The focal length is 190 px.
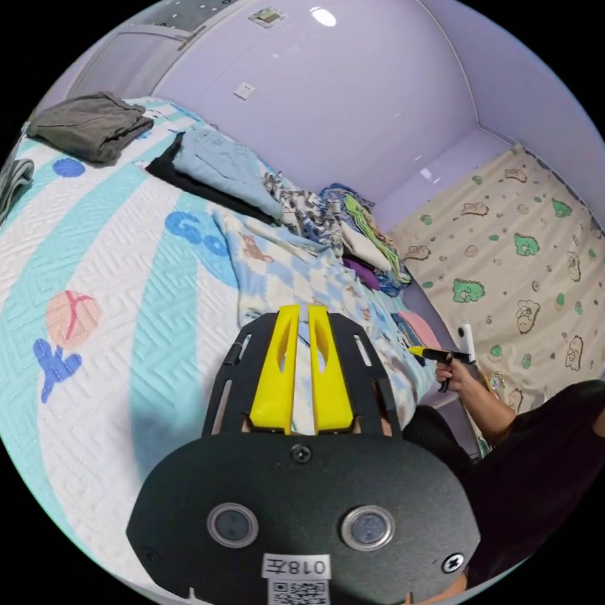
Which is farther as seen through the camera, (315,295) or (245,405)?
(315,295)

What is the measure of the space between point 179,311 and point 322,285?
43.2 cm

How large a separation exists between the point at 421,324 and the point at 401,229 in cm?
95.4

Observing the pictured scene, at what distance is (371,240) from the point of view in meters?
1.325

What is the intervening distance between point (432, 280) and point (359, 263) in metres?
0.814

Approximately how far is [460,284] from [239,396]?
5.443ft

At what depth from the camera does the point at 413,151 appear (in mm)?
1381

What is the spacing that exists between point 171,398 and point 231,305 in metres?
0.171

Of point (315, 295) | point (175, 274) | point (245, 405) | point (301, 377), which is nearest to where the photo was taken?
point (245, 405)

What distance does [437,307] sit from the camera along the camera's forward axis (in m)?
1.266

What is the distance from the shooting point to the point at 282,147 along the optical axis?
4.036 feet

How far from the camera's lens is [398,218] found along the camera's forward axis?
1.646 meters

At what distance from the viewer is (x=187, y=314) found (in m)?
0.215

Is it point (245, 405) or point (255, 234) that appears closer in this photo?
point (245, 405)

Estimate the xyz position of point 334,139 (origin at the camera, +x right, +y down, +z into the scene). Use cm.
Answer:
(25.7, -136.6, 124.4)

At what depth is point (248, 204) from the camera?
1.690 ft

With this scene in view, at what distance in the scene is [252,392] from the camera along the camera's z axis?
7.0 cm

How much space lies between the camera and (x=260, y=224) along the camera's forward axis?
55.2 cm

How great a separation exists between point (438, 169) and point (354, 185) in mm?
966

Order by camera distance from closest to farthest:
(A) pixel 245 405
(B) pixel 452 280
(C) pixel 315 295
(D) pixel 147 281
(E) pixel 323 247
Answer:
(A) pixel 245 405 → (D) pixel 147 281 → (C) pixel 315 295 → (E) pixel 323 247 → (B) pixel 452 280

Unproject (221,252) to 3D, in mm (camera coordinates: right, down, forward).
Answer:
(-161, -99, 351)

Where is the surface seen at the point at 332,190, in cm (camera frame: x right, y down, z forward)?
(26.5, -101.3, 154.4)
